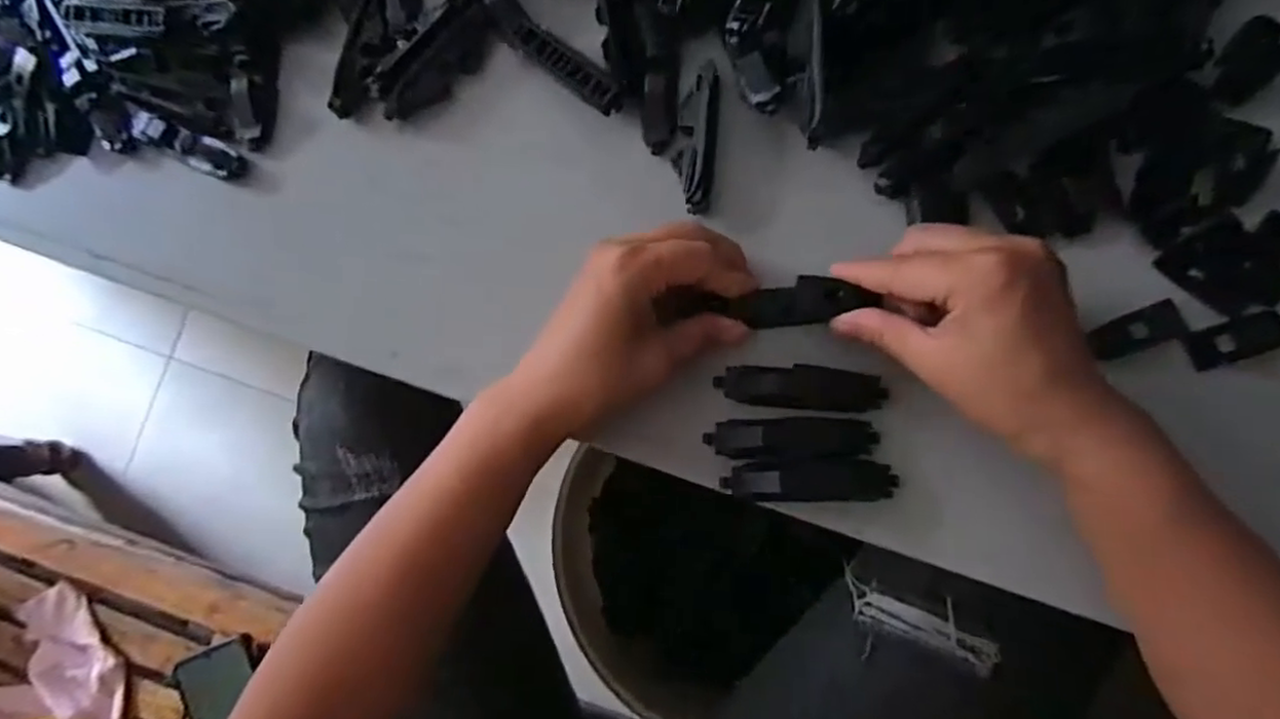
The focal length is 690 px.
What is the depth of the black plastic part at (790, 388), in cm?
34.8
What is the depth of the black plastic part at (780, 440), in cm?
34.5
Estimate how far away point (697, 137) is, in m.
0.355
